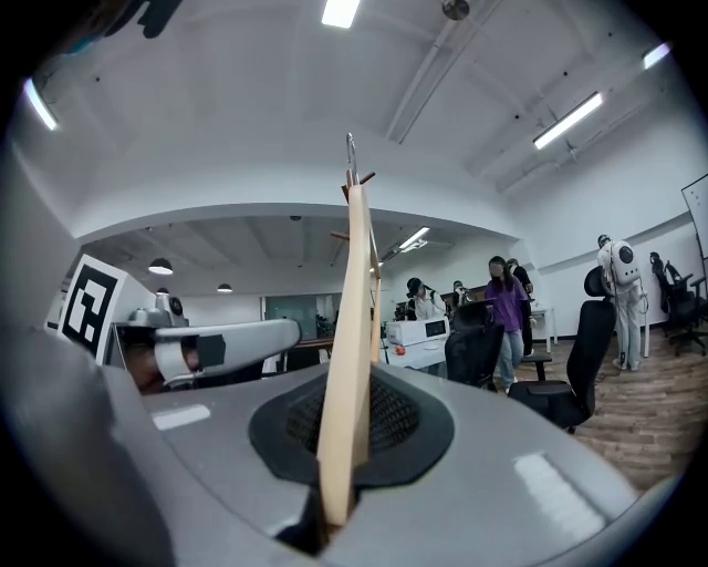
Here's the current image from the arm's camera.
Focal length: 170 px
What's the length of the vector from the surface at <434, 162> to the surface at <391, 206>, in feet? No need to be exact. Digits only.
4

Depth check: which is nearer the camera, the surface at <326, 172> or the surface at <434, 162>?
surface at <326, 172>

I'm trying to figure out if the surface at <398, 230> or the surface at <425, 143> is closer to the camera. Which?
surface at <425, 143>

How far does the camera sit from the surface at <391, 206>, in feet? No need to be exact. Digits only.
5

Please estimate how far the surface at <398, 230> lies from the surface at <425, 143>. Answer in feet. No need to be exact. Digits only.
9

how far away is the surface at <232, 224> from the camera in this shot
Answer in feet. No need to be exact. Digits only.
12

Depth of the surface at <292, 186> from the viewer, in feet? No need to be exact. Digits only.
4

